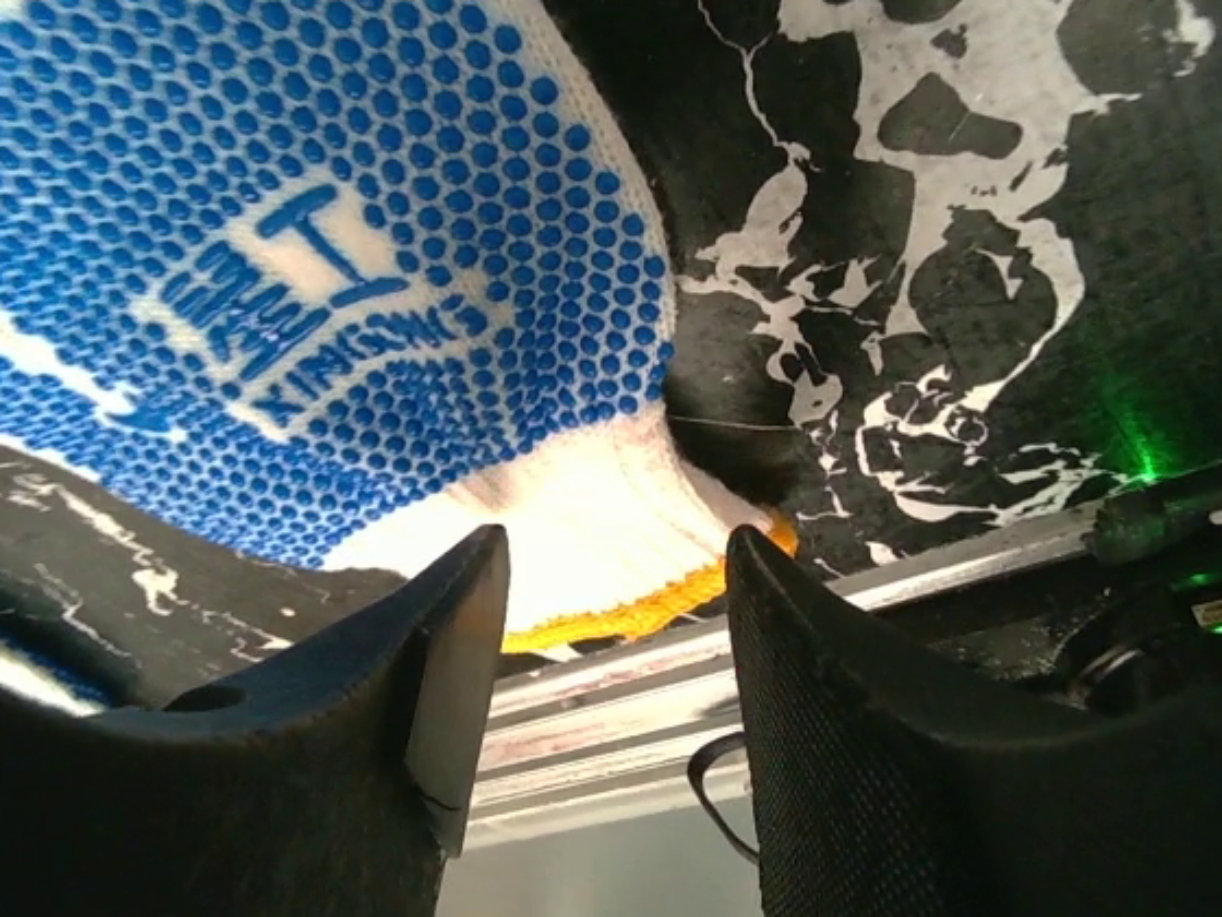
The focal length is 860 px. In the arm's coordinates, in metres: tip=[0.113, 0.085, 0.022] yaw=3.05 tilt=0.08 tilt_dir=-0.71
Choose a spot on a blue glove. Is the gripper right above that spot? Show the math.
Blue glove: at (304, 225)
Spot straight below the gripper: (620, 521)
Offset right in the picture ~ -0.042 m
Offset up in the picture ~ 0.057 m
Picture right, in the arm's axes = (cos(yaw), sin(yaw)) = (cos(3.05), sin(3.05)) = (-0.996, 0.091)
Picture up, in the arm's axes = (-sin(yaw), cos(yaw)) = (-0.091, -0.996)
Move = offset right * picture right + offset up * picture up = -0.042 * (-0.996, 0.091) + 0.057 * (-0.091, -0.996) = (0.037, -0.061) m
Goal = tip + move = (0.113, 0.085) + (0.037, -0.061) = (0.150, 0.024) m
Length of the move = sqrt(0.037**2 + (-0.061)**2) = 0.071 m
Lined up (within 0.02 m)? 0.071 >= 0.02, so no
